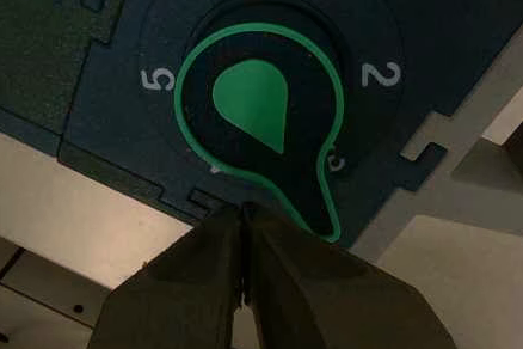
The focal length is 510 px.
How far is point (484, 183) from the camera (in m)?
0.14
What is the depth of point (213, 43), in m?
0.12
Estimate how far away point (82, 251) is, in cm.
31.2
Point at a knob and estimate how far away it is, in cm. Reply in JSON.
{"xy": [258, 116], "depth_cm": 12.4}
